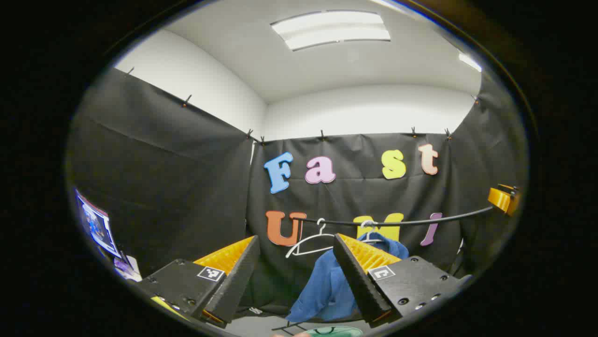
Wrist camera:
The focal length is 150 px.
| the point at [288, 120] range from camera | 210.4 cm |
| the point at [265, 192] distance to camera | 108.0 cm |
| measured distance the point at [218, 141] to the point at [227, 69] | 183.1 cm |
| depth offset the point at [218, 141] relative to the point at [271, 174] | -17.8 cm |
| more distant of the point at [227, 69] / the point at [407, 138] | the point at [227, 69] |
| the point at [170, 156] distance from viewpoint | 58.5 cm |
